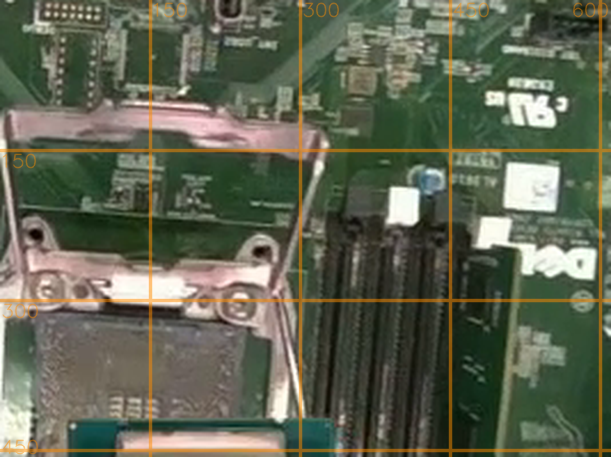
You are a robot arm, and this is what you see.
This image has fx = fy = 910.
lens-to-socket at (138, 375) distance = 8.7 inches.
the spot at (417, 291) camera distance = 9.1 inches.
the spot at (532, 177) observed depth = 9.5 inches.
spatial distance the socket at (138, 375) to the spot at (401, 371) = 2.6 inches.
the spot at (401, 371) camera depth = 9.2 inches.
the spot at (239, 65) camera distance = 8.8 inches.
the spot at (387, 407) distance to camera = 9.3 inches.
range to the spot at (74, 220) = 8.6 inches.
